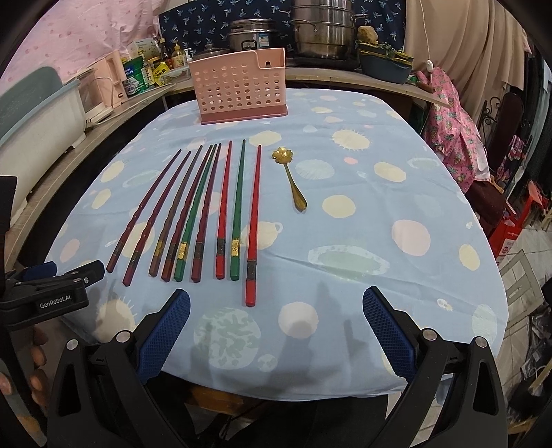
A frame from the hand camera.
What's the 3D distance the spot at (447, 209) to the spot at (342, 313)? I need it in centimetres. Digits only.
=> 19.8
What distance separates the spot at (193, 278) from the camera? I need it in centimetres. Digits only.
=> 17.3
Let me know whether the spot at (327, 161) is farther from the camera than 40 cm. Return a boolean.
=> false
Please report the distance between the lens and the spot at (328, 370). I need it in centimetres. Digits only.
=> 12.6
How far into the scene is the spot at (106, 277), counting from the camera? I need it in centimetres. Digits only.
=> 17.9
Give the depth of the spot at (246, 290) relative to the camera. I need it in centimetres. Digits only.
=> 16.4
